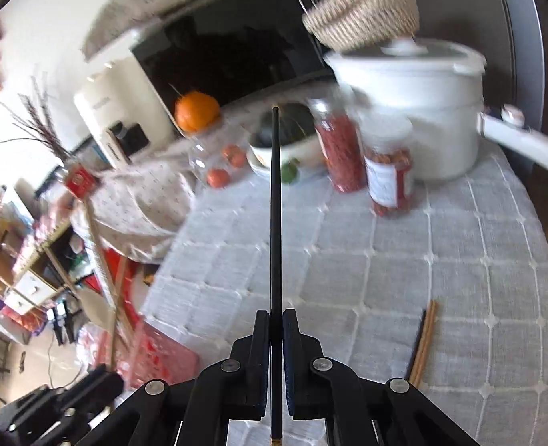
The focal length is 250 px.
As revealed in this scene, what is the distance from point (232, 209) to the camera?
1.379 ft

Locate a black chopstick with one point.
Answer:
[274, 212]

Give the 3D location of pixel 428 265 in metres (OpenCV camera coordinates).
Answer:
(0.169, 0.042, 0.229)

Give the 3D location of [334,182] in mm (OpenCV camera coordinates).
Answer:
(89, -61, 354)

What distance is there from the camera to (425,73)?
188mm

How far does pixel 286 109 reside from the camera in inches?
14.60

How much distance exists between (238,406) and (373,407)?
0.041 meters

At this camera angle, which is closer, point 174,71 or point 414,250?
point 414,250

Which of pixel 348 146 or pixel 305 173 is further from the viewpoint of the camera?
pixel 305 173

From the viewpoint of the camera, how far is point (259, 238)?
13.80 inches

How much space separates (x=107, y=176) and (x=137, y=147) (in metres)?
0.160

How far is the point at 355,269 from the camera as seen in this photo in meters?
0.262

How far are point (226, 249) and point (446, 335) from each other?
30.8 cm

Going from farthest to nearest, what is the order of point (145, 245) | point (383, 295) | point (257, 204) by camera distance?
1. point (145, 245)
2. point (257, 204)
3. point (383, 295)

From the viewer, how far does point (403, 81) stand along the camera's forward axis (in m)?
0.208

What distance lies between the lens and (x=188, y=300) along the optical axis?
320 millimetres

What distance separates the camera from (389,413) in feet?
0.161

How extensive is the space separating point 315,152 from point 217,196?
0.216 meters

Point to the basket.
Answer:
[164,357]
